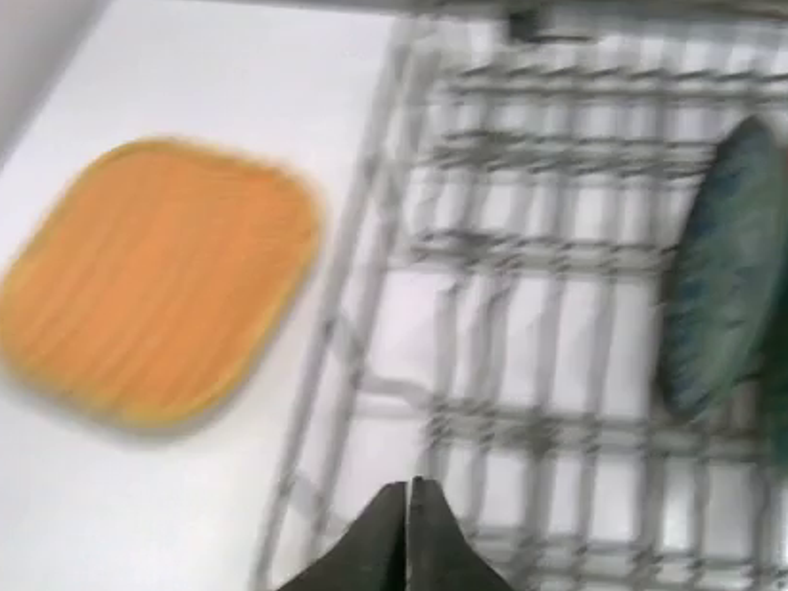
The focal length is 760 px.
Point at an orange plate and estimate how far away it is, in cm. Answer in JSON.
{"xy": [146, 296], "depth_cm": 50.2}
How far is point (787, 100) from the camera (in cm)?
49.7
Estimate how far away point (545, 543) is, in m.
0.396
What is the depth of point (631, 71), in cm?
52.4
